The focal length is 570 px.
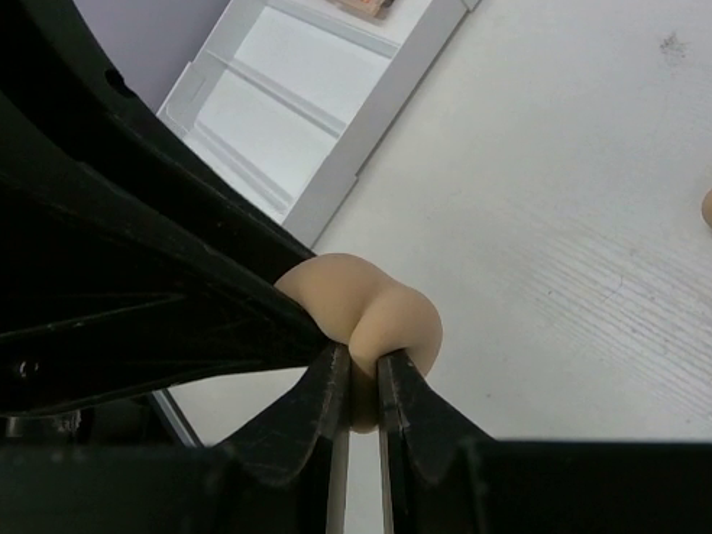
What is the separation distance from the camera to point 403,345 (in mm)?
135

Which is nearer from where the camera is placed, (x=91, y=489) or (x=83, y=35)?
(x=91, y=489)

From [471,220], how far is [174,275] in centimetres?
29.6

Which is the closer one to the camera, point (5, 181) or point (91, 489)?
point (91, 489)

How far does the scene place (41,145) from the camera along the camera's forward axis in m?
0.114

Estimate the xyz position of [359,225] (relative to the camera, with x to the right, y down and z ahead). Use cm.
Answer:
(0.3, -3.3, 45.5)

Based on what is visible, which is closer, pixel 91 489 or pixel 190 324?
pixel 91 489

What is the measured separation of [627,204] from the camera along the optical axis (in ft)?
1.102

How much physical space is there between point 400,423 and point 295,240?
0.078m

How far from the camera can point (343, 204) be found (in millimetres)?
471

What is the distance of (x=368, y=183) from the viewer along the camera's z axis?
462 millimetres

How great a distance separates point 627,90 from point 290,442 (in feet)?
1.171

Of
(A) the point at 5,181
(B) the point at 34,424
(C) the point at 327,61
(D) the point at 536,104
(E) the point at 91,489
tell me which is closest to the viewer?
(E) the point at 91,489

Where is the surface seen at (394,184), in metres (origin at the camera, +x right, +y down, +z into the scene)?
(0.030, -0.064, 0.447)

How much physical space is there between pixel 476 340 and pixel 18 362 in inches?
11.17

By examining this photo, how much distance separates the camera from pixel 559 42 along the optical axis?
395mm

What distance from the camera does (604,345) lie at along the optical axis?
320 millimetres

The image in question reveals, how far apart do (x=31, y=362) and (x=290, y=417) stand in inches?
3.12

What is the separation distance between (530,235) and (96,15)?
1.716ft

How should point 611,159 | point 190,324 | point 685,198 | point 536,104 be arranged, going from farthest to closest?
1. point 536,104
2. point 611,159
3. point 685,198
4. point 190,324

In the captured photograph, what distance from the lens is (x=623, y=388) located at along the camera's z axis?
30.8 cm

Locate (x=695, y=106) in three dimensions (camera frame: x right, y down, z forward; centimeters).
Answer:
(19.9, -9.4, 32.9)

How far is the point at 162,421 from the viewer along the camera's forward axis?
1.700ft
